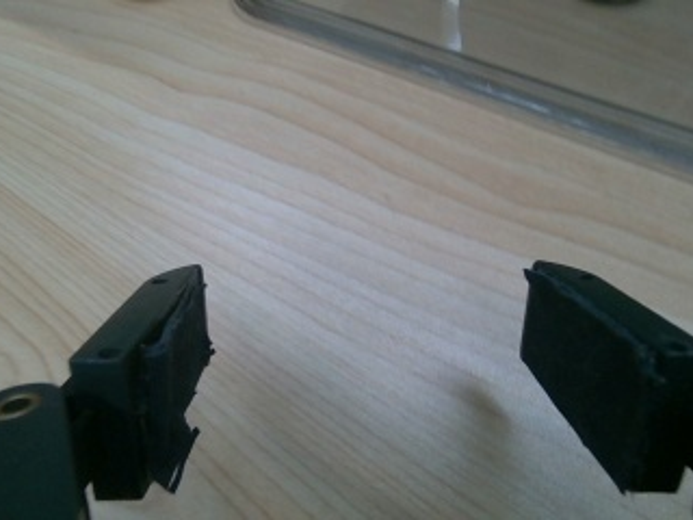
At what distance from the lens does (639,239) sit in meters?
0.142

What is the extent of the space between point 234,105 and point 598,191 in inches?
5.10

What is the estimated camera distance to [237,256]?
0.138 meters

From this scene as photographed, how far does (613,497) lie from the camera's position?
0.343 feet

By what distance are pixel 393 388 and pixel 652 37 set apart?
18.5cm

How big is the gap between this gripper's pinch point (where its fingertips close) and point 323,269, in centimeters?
2.6

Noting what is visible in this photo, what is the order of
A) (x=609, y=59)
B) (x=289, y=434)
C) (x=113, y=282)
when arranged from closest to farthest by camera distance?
(x=289, y=434) < (x=113, y=282) < (x=609, y=59)

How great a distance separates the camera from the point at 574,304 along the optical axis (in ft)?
0.260

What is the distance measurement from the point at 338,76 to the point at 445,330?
0.112 m

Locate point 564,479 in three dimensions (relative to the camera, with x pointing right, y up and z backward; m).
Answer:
(0.048, -0.049, -0.107)

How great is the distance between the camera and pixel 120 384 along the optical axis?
61 mm

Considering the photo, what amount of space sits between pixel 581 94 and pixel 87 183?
0.590 feet

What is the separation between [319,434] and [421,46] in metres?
0.157

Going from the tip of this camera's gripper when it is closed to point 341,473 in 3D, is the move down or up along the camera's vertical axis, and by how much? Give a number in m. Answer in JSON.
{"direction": "down", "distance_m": 0.042}

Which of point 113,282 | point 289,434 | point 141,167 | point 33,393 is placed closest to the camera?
point 33,393

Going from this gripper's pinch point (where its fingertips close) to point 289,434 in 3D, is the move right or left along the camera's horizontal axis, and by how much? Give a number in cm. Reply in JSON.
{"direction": "left", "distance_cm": 1.8}

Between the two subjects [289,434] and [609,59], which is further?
[609,59]

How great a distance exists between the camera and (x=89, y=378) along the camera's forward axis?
6.1cm

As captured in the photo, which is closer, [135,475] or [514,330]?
[135,475]

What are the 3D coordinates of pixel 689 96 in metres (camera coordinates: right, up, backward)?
(0.126, 0.060, -0.177)

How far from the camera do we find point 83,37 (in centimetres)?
20.1

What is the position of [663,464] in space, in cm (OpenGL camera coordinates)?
(4.4, -2.9, -6.8)

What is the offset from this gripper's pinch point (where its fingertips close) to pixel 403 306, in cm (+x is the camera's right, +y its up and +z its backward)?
(1.2, -0.6, -1.7)

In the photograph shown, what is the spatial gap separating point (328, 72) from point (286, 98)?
0.072 feet

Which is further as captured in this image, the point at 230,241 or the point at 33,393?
the point at 230,241

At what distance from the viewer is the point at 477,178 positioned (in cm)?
15.5

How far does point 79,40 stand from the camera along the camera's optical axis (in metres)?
0.200
